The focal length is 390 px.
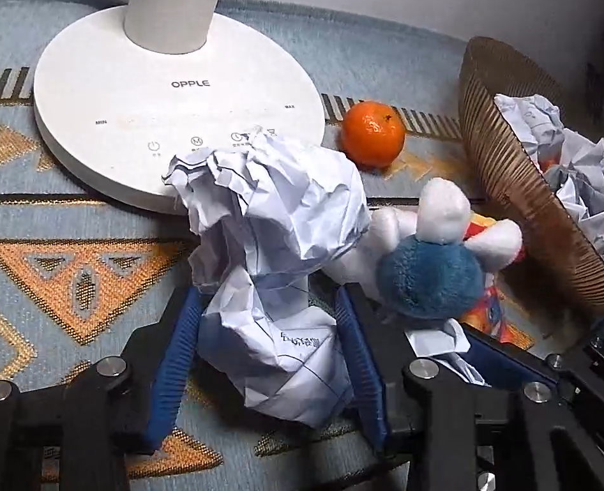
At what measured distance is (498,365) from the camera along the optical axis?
13.6cm

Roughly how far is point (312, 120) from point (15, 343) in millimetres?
176

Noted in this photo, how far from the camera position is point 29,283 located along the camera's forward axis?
0.390 feet

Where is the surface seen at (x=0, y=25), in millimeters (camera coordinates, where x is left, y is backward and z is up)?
(187, -161, 132)

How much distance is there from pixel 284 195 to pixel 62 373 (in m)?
0.096

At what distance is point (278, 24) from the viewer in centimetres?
26.1

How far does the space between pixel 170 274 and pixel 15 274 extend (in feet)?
0.202

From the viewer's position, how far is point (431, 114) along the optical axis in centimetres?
30.2

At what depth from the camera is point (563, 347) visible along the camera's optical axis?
0.754 feet

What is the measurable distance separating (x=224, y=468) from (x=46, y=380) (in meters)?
0.068

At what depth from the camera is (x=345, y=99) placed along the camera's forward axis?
0.852 ft

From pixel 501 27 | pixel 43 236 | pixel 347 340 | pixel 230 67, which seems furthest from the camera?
pixel 501 27

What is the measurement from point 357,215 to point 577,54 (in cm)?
51.5

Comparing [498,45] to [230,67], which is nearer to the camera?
[230,67]

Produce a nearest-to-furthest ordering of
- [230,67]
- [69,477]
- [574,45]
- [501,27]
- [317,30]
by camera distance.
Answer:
[69,477]
[230,67]
[317,30]
[501,27]
[574,45]

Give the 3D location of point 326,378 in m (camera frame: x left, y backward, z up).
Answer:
(-0.008, -0.112, -0.039)

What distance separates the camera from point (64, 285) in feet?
0.411

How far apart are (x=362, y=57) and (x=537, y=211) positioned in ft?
0.650

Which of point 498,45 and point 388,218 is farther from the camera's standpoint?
point 498,45

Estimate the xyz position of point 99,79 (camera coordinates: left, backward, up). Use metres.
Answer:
(0.096, -0.157, 0.077)

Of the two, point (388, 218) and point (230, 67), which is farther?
point (230, 67)

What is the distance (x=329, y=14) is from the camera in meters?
0.277

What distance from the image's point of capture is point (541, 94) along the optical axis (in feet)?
1.088
